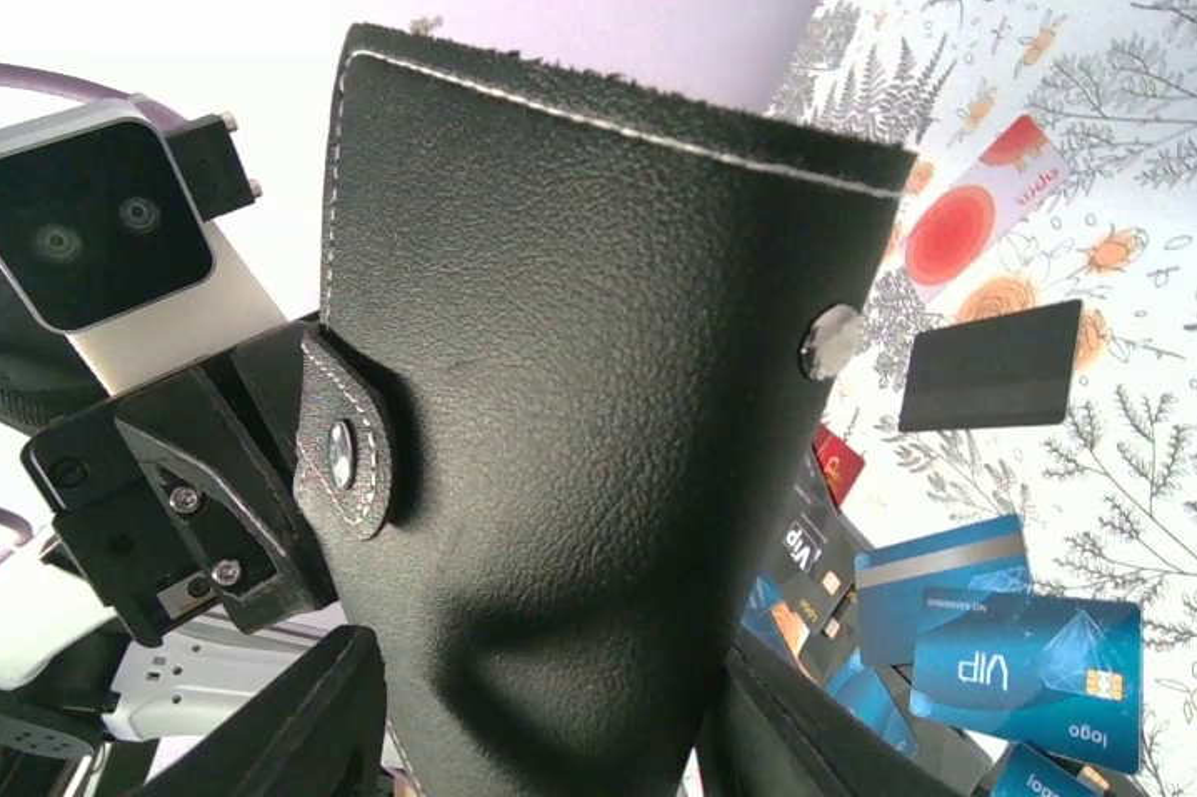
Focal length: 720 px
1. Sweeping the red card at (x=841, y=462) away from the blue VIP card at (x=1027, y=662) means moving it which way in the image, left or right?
left
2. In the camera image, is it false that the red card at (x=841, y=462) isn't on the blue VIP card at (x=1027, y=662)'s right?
no
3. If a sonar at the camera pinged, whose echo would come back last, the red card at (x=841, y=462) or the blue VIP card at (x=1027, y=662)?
the red card
